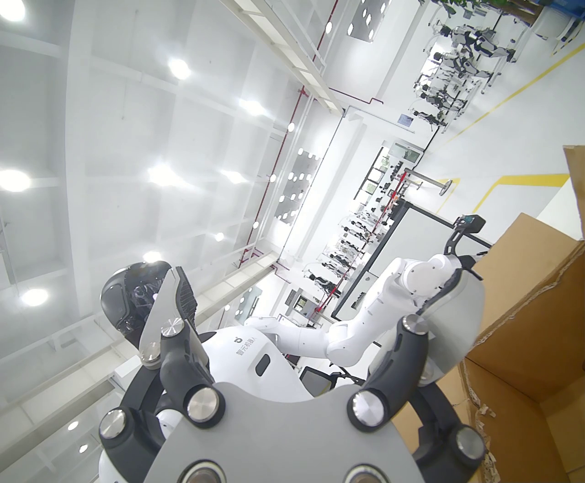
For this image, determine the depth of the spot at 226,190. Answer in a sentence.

I'd estimate 14.5 ft.

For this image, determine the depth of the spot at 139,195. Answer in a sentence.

I'd estimate 10.4 ft.

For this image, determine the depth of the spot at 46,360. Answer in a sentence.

I'd estimate 9.4 ft.

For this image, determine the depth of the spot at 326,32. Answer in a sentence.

I'd estimate 14.0 ft.

